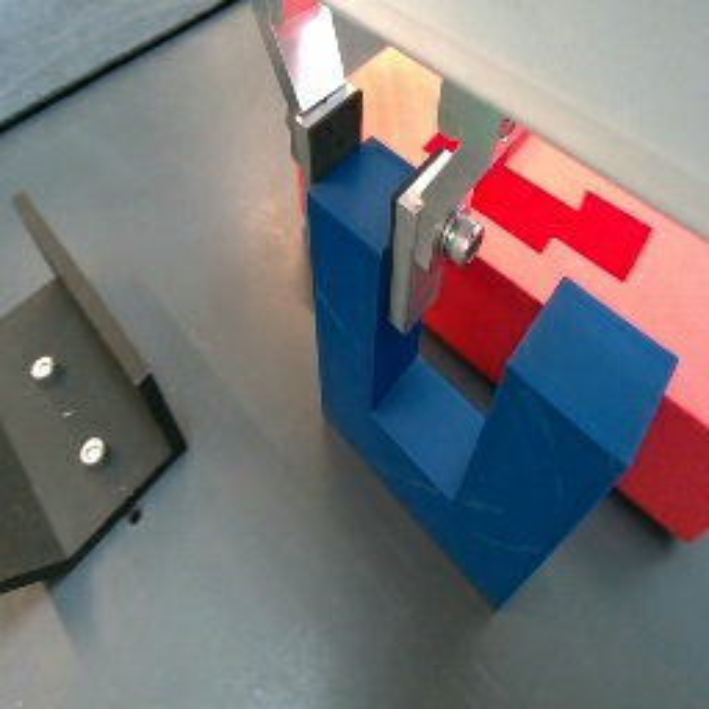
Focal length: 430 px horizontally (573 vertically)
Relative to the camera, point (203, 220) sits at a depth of 10.8 inches.
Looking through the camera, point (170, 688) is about 6.3 inches away.
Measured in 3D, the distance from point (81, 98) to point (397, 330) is 12.9 inches.
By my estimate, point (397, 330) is 6.3 inches from the camera.
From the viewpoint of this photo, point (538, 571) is 7.0 inches away.
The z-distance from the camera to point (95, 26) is 13.7 inches.
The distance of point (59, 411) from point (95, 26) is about 10.7 inches.
